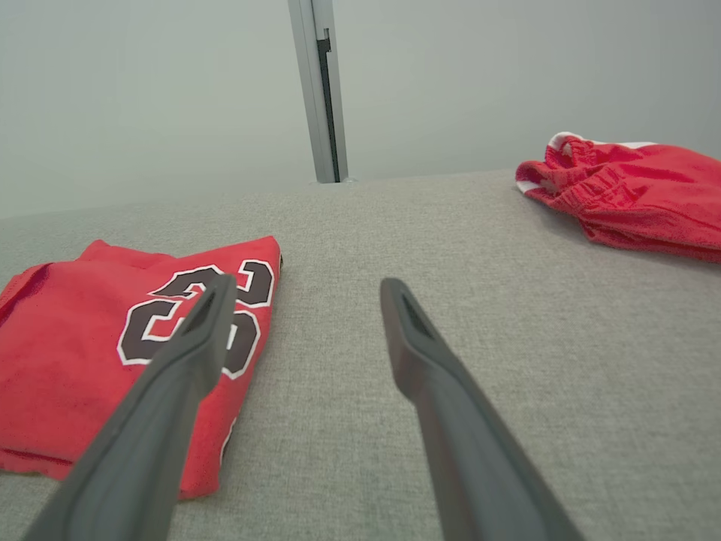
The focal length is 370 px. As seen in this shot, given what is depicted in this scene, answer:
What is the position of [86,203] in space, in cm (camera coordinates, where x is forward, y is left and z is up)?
(79.6, 64.9, 16.1)

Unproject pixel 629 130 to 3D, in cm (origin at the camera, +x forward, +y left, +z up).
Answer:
(66.7, -45.3, 23.7)

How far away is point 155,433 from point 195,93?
73.8 centimetres

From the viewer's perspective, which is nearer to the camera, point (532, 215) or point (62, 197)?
point (532, 215)

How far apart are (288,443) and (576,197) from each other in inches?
9.70

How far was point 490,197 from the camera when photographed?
0.357 metres

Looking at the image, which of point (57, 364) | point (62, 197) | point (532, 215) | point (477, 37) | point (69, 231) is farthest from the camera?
point (62, 197)

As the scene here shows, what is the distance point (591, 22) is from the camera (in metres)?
0.582

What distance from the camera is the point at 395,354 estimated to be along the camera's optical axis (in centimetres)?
9.1

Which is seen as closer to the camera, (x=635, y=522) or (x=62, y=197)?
(x=635, y=522)

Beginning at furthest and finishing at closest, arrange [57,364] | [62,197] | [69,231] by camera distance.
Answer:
[62,197] > [69,231] > [57,364]

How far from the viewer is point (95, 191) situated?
0.779 meters

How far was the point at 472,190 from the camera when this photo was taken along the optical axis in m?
0.375

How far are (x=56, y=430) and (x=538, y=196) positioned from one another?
1.207 feet

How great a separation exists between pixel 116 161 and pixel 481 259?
796 millimetres

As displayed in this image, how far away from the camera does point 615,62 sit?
611 mm

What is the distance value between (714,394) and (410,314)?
18.2 cm

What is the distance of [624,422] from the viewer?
175 mm

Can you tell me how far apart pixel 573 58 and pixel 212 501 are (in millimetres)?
746

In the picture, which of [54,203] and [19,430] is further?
[54,203]

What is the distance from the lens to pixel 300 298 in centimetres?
24.9

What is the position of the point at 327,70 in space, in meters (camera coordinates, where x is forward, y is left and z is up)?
(0.637, 0.058, 0.350)

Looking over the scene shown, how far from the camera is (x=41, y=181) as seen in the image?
2.540 ft
